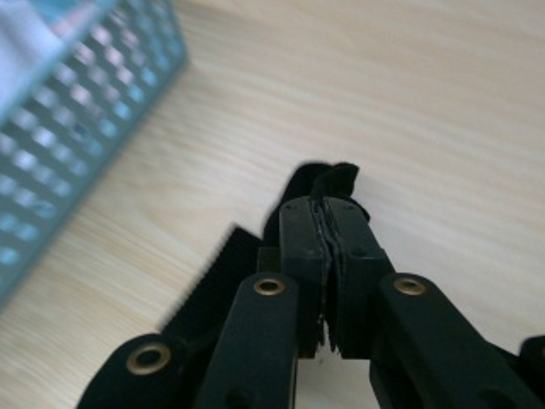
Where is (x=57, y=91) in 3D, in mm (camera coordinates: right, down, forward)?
(-106, -56, 185)

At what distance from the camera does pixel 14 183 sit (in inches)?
7.30

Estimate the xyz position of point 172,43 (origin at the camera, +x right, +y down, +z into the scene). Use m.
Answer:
(-0.067, -0.109, 0.252)

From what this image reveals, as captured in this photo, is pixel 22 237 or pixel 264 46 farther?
pixel 264 46

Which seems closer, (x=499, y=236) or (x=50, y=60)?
(x=50, y=60)

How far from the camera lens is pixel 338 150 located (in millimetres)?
237

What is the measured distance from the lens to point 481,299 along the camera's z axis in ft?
0.632

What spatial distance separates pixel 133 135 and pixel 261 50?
11.3cm

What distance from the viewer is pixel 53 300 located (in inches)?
8.34

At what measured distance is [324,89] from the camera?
25.8 centimetres

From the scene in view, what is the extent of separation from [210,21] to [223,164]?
0.438 ft

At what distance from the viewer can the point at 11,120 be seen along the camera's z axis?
0.555ft

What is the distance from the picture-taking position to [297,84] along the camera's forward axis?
10.31 inches

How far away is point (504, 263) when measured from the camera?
0.654ft

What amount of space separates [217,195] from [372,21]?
18.2 cm

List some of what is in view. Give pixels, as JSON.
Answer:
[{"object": "black sock", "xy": [331, 181]}]

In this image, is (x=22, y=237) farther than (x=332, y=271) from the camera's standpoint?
Yes

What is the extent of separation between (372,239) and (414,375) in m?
0.035
